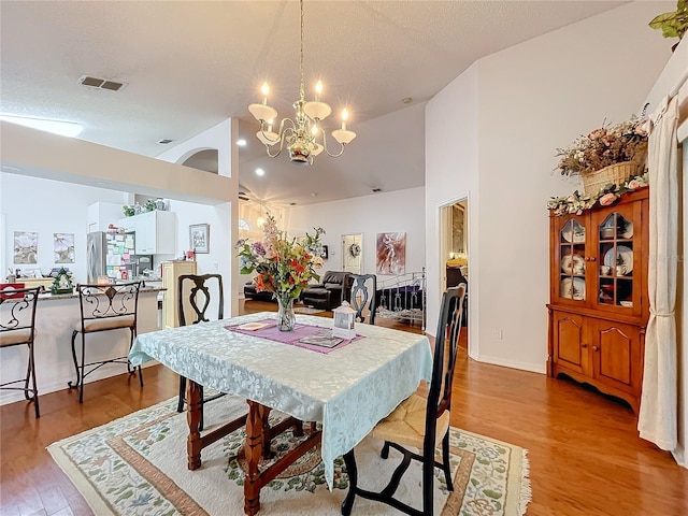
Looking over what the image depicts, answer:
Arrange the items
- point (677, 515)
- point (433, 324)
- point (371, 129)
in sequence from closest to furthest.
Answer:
point (677, 515)
point (433, 324)
point (371, 129)

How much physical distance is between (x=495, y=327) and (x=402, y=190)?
17.9 ft

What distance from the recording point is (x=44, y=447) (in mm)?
2084

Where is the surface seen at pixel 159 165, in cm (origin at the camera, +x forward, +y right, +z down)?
(440, -261, -132)

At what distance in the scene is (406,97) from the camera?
459 cm

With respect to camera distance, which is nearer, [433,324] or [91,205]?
[433,324]

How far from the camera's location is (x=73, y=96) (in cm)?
419

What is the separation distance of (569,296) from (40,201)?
938 cm

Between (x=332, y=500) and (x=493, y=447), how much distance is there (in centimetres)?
116

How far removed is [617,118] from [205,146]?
5.74m

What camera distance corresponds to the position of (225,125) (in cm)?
514

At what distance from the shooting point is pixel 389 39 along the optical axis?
10.6 feet

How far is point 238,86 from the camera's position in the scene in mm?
4078

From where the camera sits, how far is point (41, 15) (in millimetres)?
2791

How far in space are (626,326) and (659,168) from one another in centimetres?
127

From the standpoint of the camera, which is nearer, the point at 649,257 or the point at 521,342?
the point at 649,257

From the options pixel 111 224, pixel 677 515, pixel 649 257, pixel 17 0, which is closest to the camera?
pixel 677 515

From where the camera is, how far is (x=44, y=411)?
2588 millimetres

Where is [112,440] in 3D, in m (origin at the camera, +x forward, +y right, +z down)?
(2.15, -1.61, 1.26)

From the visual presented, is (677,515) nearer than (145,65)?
Yes

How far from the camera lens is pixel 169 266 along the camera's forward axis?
5.03m

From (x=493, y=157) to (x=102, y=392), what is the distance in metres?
4.83

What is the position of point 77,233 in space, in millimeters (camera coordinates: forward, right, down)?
(7047, -6033, -548)
